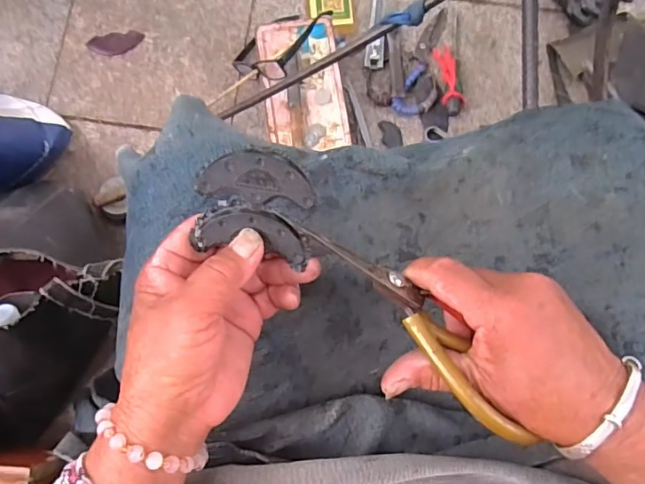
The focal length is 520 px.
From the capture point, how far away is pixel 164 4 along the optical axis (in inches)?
31.91

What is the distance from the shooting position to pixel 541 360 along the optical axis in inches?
10.10

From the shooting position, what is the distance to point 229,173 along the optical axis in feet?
0.86

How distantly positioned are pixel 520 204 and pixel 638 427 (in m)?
0.15

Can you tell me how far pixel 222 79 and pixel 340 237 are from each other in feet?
1.73

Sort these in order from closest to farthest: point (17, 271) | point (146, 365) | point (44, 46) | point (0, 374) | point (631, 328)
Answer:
point (146, 365)
point (631, 328)
point (0, 374)
point (17, 271)
point (44, 46)

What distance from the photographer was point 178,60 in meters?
0.80

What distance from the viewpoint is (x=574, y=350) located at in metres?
0.26

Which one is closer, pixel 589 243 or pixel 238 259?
pixel 238 259

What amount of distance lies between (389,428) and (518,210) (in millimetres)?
163

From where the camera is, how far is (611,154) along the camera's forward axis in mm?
343

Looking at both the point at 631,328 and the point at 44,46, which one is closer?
the point at 631,328

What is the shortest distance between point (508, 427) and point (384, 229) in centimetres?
15.1

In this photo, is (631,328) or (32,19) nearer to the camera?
(631,328)

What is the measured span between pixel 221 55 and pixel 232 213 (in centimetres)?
61.0

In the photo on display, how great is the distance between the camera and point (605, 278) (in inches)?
13.26

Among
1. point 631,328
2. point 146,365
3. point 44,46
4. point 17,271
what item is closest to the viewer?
point 146,365

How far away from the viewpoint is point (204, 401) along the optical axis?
25.6 cm

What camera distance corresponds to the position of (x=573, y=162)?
34.4cm

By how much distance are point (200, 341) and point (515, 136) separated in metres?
0.25

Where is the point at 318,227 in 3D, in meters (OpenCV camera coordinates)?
(-0.003, -0.009, 0.357)

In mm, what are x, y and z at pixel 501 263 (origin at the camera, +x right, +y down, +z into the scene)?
(118, 14, 351)

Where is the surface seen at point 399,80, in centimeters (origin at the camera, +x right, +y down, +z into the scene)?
(11.4, -24.0, 79.3)
